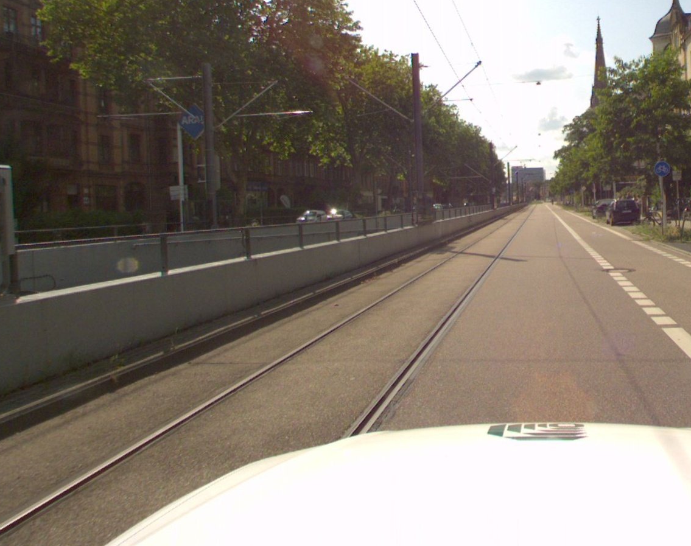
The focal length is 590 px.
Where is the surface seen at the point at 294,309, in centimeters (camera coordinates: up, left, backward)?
(-51, 63, -955)

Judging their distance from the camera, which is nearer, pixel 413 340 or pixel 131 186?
pixel 413 340

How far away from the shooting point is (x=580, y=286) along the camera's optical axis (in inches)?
390

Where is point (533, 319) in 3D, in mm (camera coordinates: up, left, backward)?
(-637, -2435, -7492)

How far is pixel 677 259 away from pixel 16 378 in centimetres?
1307

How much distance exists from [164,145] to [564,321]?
5597 cm

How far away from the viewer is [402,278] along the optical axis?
12.9m

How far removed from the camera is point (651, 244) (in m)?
18.3

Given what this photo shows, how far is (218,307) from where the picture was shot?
875cm

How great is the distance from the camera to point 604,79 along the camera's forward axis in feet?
70.5

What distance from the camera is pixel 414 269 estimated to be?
14.6 meters

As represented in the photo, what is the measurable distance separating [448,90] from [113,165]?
119 ft

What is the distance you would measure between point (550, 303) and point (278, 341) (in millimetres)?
3810

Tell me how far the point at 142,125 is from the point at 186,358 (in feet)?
167

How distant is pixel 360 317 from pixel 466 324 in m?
1.73

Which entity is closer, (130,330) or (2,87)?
(130,330)

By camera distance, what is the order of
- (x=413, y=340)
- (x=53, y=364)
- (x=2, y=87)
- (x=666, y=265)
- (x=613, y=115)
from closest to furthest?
(x=53, y=364) < (x=413, y=340) < (x=666, y=265) < (x=613, y=115) < (x=2, y=87)

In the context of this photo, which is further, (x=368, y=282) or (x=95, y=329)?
(x=368, y=282)

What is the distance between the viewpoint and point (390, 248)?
17.2m

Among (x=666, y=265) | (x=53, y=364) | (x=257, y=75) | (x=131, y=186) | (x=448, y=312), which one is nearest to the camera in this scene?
(x=53, y=364)

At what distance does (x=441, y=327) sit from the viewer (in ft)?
25.0

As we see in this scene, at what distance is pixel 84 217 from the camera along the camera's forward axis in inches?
1567

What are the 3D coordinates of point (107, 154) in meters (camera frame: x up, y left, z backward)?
(8.99, 16.67, -50.67)
